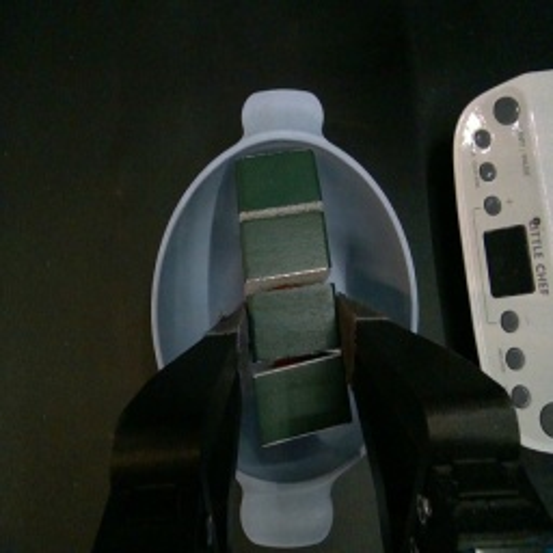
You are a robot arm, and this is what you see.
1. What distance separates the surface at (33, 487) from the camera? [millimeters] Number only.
189
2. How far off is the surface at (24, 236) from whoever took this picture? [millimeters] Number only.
210
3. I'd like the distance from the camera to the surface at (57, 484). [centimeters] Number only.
18.9
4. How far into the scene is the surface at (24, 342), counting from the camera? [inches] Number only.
7.9
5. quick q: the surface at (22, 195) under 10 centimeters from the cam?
nope
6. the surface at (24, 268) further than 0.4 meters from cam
nope
